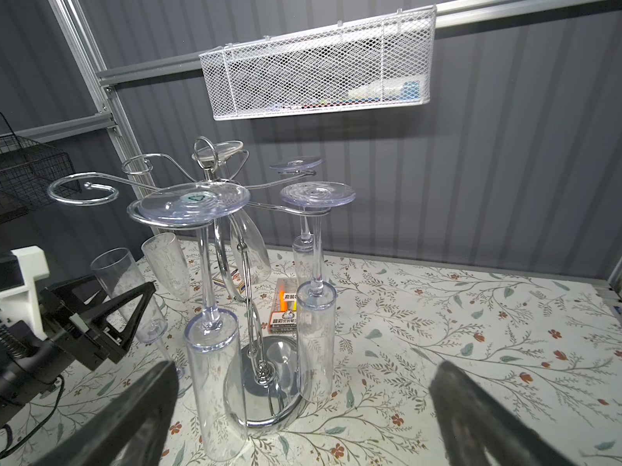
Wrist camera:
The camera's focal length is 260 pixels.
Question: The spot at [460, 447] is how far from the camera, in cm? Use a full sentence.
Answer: From where the picture was taken, the spot at [460, 447] is about 8.6 centimetres away.

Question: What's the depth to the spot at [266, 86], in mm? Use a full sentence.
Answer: Looking through the camera, the spot at [266, 86] is about 449 millimetres away.

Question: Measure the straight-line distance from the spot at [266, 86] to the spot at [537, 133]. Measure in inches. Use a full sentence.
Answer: The segment joining the spot at [266, 86] and the spot at [537, 133] has a length of 18.9 inches.

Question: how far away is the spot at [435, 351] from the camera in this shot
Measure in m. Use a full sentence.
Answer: In this image, the depth of the spot at [435, 351] is roughly 0.446 metres.

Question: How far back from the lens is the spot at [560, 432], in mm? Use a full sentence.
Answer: The estimated depth of the spot at [560, 432] from the camera is 339 millimetres.

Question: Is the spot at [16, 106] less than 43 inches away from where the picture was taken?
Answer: yes

